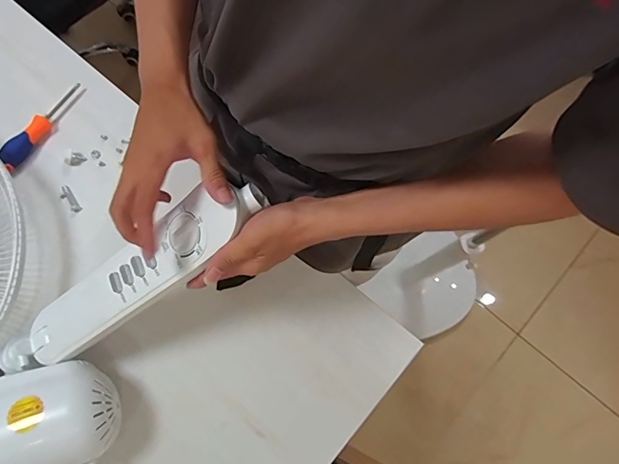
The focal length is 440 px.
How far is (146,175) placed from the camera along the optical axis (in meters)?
0.38

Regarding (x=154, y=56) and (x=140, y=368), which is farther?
(x=140, y=368)

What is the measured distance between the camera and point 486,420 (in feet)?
4.32

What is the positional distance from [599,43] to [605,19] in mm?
11

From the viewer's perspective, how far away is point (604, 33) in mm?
214

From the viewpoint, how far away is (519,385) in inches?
53.57

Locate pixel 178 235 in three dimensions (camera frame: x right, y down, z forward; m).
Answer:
(-0.136, 0.004, 0.435)

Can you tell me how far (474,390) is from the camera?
133.4cm

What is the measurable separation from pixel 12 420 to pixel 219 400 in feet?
0.80

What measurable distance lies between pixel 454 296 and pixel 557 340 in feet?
1.18

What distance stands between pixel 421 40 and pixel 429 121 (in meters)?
0.07

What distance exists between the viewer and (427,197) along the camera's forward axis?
0.41 metres

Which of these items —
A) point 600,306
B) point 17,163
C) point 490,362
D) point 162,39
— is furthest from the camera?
point 600,306

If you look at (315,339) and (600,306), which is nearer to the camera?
(315,339)

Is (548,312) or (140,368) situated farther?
(548,312)

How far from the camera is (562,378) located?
4.558 feet

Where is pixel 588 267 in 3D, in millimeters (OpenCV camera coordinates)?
(848, 111, 1512)

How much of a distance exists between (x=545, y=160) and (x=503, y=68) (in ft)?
0.52

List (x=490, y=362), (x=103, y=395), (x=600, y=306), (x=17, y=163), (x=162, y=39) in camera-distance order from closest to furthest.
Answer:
(x=162, y=39) < (x=103, y=395) < (x=17, y=163) < (x=490, y=362) < (x=600, y=306)

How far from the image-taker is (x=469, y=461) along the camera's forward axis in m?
1.28

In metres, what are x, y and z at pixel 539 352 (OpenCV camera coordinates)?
(0.665, 0.357, 1.412)

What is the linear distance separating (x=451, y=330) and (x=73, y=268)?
1.13 metres

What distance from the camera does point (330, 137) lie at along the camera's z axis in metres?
0.37
